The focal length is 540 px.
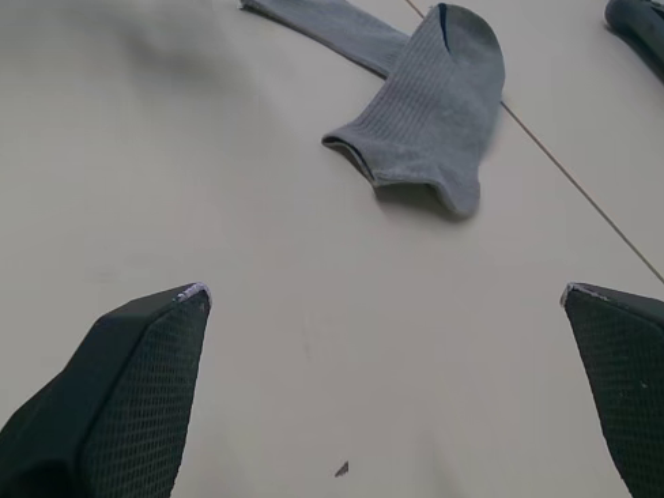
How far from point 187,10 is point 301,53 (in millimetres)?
91

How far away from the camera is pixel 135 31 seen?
35.8 cm

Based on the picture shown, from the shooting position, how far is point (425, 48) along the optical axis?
388mm

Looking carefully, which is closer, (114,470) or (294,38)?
(114,470)

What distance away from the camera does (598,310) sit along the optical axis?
0.091 meters

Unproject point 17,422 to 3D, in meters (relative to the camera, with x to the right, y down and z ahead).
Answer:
(-0.036, 0.020, 0.061)

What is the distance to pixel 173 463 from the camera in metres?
0.085

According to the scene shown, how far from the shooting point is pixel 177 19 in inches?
15.10

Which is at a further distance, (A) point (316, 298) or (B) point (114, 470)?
(A) point (316, 298)

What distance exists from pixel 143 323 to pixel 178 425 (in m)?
0.022

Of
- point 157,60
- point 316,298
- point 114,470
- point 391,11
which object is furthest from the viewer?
point 391,11

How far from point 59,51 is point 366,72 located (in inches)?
8.19

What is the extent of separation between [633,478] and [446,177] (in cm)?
24.5

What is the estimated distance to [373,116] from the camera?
13.48 inches

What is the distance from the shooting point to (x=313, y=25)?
43.0 centimetres

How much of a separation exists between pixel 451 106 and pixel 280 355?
0.228 metres

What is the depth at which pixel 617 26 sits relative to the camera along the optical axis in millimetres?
599

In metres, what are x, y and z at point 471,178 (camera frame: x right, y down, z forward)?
(0.084, -0.042, 0.321)

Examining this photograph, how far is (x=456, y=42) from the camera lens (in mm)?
409

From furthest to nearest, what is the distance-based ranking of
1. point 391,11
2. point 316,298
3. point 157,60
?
point 391,11 → point 157,60 → point 316,298

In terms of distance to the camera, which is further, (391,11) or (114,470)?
(391,11)

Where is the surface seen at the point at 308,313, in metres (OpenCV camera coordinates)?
(-0.010, 0.029, 0.237)

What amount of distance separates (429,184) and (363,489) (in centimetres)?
18.3
